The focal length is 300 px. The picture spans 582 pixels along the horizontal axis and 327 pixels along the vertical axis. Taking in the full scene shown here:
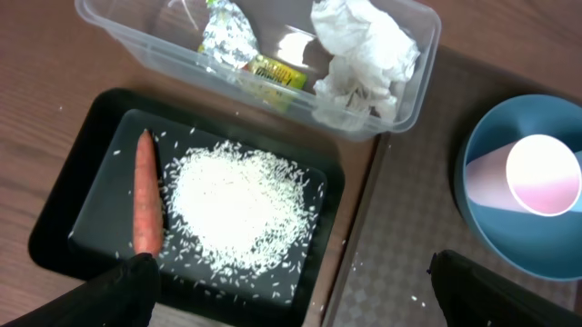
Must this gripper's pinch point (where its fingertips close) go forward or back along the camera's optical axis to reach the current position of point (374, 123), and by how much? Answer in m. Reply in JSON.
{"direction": "forward", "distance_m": 0.173}

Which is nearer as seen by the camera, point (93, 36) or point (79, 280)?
point (79, 280)

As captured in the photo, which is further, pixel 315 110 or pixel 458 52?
pixel 458 52

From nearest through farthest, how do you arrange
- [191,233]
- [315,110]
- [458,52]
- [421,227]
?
[315,110] → [191,233] → [421,227] → [458,52]

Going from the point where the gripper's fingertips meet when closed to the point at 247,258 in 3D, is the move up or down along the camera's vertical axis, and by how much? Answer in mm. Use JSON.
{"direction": "down", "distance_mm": 69}

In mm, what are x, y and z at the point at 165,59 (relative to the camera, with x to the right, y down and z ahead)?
(-126, -103, 288)

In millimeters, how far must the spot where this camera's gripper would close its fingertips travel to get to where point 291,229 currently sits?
239

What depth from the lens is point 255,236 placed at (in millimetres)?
325

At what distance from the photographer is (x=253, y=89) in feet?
0.95

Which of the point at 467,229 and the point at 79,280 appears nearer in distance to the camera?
the point at 79,280

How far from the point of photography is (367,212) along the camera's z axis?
0.34 meters

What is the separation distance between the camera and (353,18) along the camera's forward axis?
308mm

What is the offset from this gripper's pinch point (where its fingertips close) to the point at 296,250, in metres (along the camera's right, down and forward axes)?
(0.004, 0.062, 0.233)

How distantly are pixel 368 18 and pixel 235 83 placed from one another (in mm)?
149

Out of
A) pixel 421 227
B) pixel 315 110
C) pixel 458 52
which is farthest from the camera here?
pixel 458 52

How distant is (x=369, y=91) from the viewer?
1.011 ft

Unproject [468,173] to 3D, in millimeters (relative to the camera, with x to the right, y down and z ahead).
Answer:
(201, 11, 337)

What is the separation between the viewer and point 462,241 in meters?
0.35

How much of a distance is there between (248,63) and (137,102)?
131 mm

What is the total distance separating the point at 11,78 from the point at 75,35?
0.08 metres

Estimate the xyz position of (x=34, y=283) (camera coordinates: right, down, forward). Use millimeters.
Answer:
(-267, 124, 301)

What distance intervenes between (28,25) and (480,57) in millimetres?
564

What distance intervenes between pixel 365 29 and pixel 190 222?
0.915ft

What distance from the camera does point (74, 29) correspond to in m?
0.35

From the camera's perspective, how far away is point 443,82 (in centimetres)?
38.0

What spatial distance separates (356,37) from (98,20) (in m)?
0.25

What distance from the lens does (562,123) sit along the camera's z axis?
35.0 cm
